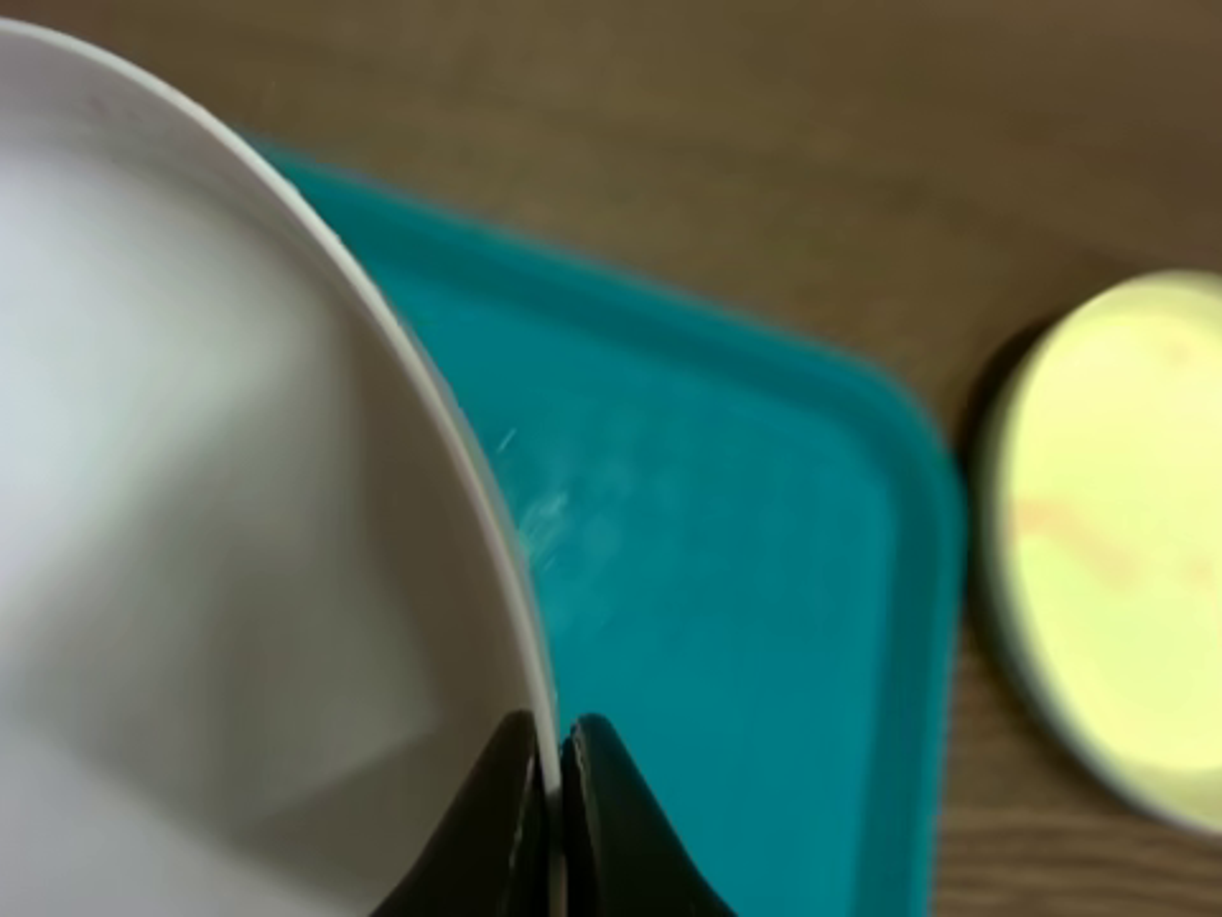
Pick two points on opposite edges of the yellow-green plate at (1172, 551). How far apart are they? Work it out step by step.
Real span ≈ 18.4 cm
Opposite edges: (1165, 271), (1165, 821)
Span in the image = 821 - 271 = 550 px
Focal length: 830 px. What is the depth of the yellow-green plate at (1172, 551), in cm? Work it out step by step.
Depth = focal length × real span / span in the image = 830 × 18.4 / 550 = 27.8 cm
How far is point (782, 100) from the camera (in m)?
0.293
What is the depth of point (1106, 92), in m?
0.343
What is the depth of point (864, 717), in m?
0.248
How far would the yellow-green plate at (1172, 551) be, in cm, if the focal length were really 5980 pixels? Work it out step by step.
Depth = focal length × real span / span in the image = 5980 × 18.4 / 550 = 200.1 cm
